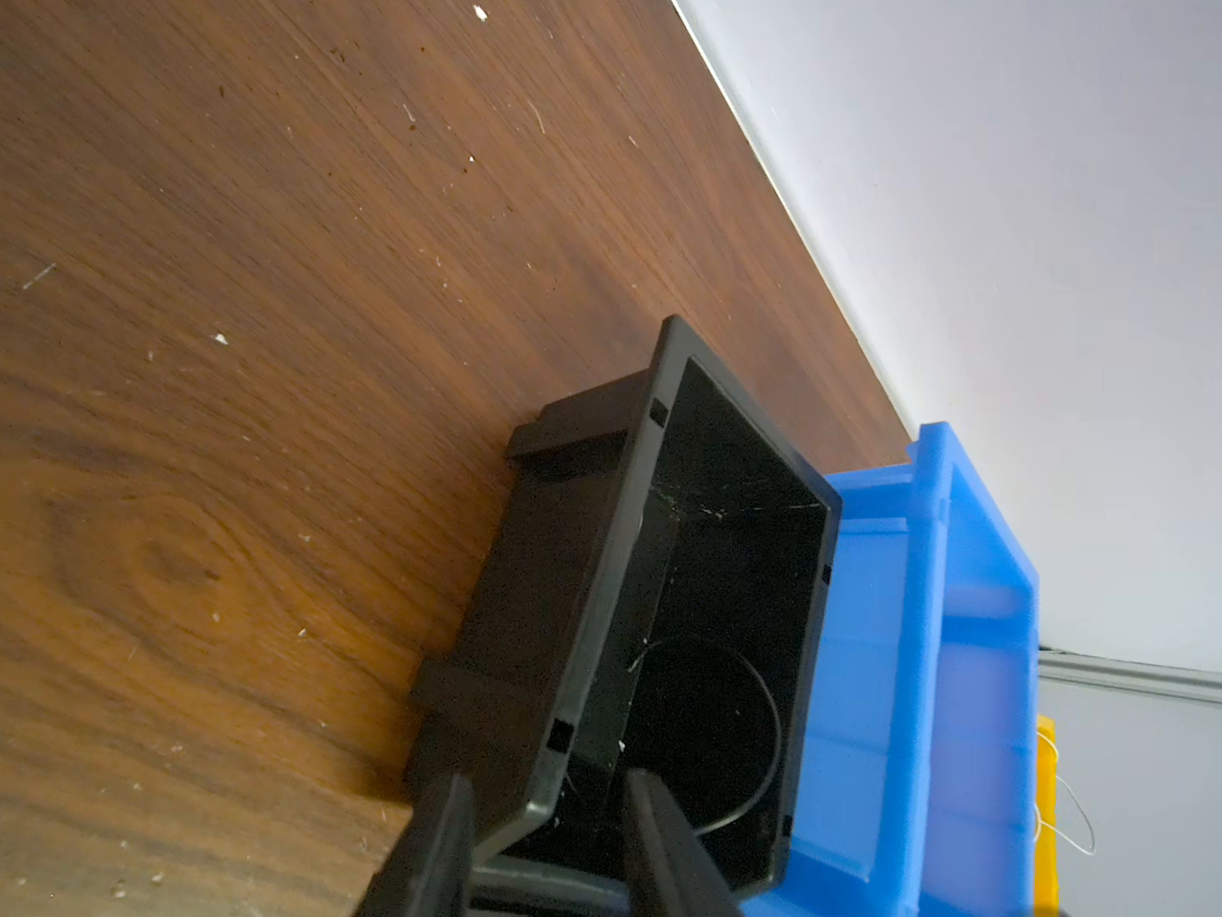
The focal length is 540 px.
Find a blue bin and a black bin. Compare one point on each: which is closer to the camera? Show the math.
Blue bin: pixel (915, 799), depth ≈ 17.6 cm
Black bin: pixel (643, 619), depth ≈ 26.1 cm
Compare the depths: 17.6 < 26.1
Closer to the camera: blue bin
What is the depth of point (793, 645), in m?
0.208
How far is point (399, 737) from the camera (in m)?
0.188
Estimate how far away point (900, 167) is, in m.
0.377
